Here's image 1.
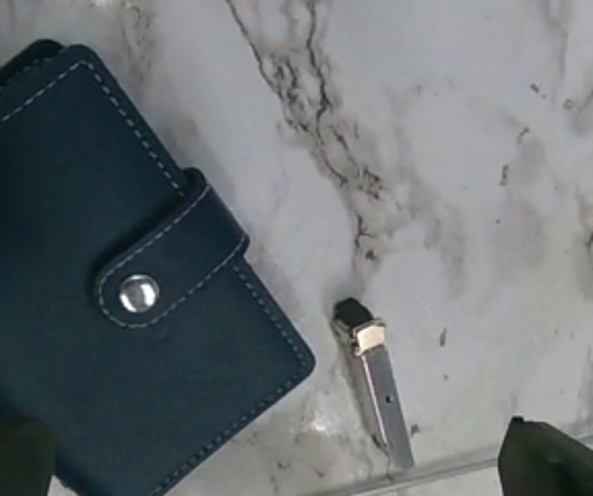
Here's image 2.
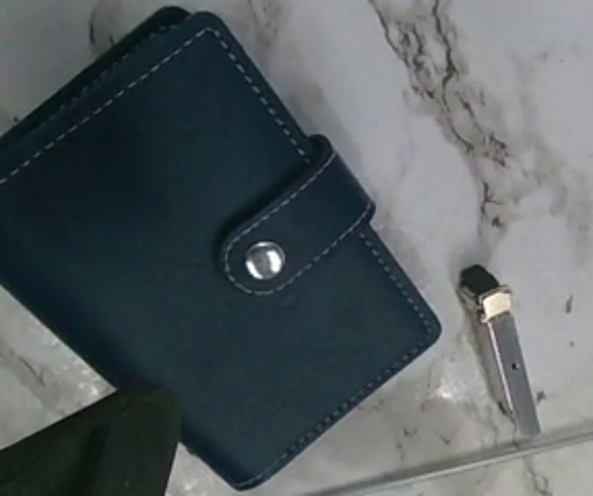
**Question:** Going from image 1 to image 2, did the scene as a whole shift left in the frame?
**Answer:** No.

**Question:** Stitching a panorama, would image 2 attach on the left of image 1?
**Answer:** Yes.

